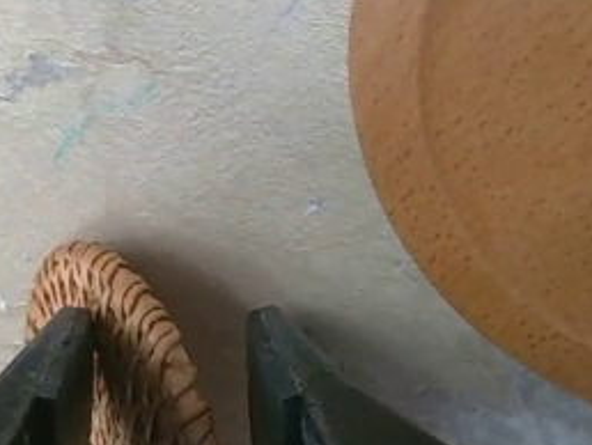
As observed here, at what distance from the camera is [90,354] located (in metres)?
0.134

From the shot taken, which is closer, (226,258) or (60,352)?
(60,352)

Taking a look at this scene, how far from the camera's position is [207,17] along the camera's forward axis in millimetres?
136

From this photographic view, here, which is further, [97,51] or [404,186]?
[97,51]

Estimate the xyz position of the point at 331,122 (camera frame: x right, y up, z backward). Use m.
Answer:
(0.005, 0.014, -0.133)

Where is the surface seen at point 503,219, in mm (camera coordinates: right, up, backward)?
(26, 0, -120)

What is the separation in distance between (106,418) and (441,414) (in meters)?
0.057

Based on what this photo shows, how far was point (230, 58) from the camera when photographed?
5.38 inches

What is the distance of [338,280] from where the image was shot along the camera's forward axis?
0.480 feet

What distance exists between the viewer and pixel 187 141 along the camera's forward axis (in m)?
0.149

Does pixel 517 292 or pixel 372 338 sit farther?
pixel 372 338

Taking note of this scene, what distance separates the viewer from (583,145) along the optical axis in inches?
4.35

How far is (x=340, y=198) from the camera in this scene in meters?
0.139

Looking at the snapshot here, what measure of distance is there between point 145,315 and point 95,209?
0.034 meters

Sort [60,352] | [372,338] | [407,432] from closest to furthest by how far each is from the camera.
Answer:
1. [407,432]
2. [60,352]
3. [372,338]

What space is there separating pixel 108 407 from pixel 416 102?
0.076 meters

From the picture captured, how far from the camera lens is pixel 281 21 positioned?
0.130 metres

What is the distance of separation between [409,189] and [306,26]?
27 mm

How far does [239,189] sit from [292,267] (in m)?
0.016

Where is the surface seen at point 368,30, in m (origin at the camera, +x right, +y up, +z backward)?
(0.009, 0.025, -0.118)

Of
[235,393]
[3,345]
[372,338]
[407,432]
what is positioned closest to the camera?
[407,432]

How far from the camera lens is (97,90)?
0.504ft

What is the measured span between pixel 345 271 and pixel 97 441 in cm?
5.6
